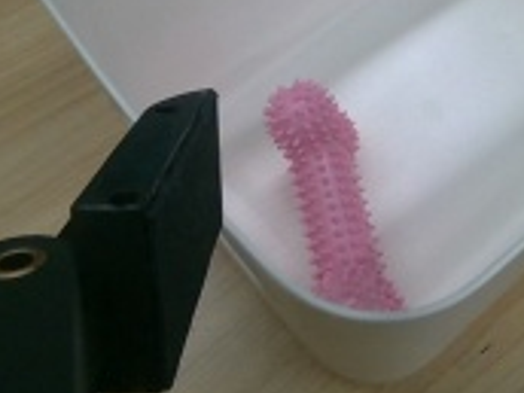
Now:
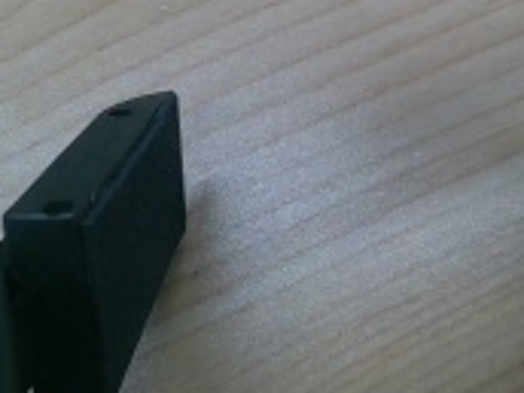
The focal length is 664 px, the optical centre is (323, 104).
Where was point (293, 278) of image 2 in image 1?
out of view
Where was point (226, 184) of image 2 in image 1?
out of view
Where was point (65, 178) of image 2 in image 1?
on the gripper
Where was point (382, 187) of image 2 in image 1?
out of view
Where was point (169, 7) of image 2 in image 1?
out of view
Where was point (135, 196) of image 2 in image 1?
on the gripper
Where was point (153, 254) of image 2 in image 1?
on the gripper
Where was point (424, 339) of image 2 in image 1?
out of view
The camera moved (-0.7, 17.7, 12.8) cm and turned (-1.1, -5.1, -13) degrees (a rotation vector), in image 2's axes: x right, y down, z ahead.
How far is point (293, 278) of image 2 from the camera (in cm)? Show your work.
Same point in image 1: out of view, so can't triangulate
Estimated depth ≈ 10.3 cm
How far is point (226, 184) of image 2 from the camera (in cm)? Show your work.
Same point in image 1: out of view, so can't triangulate
Estimated depth ≈ 11.1 cm
